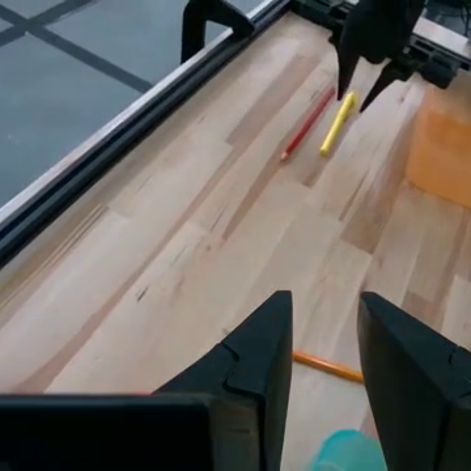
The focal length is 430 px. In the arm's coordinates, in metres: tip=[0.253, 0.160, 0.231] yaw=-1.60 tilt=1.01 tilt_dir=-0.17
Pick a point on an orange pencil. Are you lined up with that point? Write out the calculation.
Orange pencil: pixel (306, 359)
Where the gripper would land if lowered vertically: (237, 467)
Error right in the image ≈ 0.052 m
Error up in the image ≈ 0.084 m
Image right, in the arm's axes = (cos(yaw), sin(yaw)) = (cos(-1.60), sin(-1.60)) = (-0.029, -1.000)
Image up, in the arm's axes = (-sin(yaw), cos(yaw)) = (1.000, -0.029)
Move = error right × image right + error up × image up = 0.052 × (-0.029, -1.000) + 0.084 × (1.000, -0.029) = (0.082, -0.054) m
Target = tip + move = (0.253, 0.160) + (0.082, -0.054) = (0.335, 0.106) m
Distance to move = √(0.082² + (-0.054)²) = 0.098 m
Lined up (within 0.02 m)? 0.098 ≥ 0.02, so no
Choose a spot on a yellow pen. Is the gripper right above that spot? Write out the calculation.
Yellow pen: pixel (332, 132)
Where the gripper would land if lowered vertically: (237, 467)
Error right in the image ≈ 0.088 m
Error up in the image ≈ 0.371 m
Image right, in the arm's axes = (cos(yaw), sin(yaw)) = (cos(-1.60), sin(-1.60)) = (-0.029, -1.000)
Image up, in the arm's axes = (-sin(yaw), cos(yaw)) = (1.000, -0.029)
Move = error right × image right + error up × image up = 0.088 × (-0.029, -1.000) + 0.371 × (1.000, -0.029) = (0.368, -0.099) m
Target = tip + move = (0.253, 0.160) + (0.368, -0.099) = (0.621, 0.061) m
Distance to move = √(0.368² + (-0.099)²) = 0.381 m
Lined up (within 0.02 m)? 0.381 ≥ 0.02, so no
